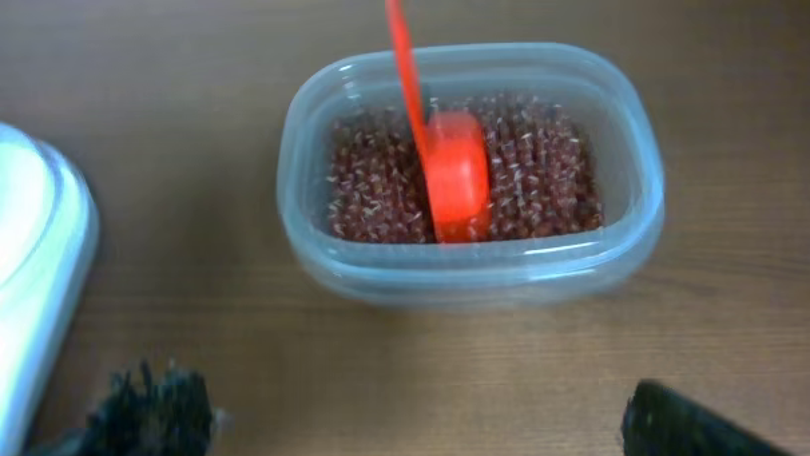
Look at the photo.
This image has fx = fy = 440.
- Which side of the fingers is the white scale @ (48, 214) on, and how far over?
(A) left by 0.21m
(B) right by 0.21m
- A
- Which side of the fingers is the bowl @ (548, 269) on, and how far over?
(A) right by 0.05m
(B) left by 0.05m
- A
- Which side of the fingers is the scoop on, and how far over (meters)?
- Right by 0.01m.
- Tell me the along-axis distance from the gripper's tips to the scoop.
(A) 0.43m
(B) 0.07m
(C) 0.24m
(D) 0.13m
- D
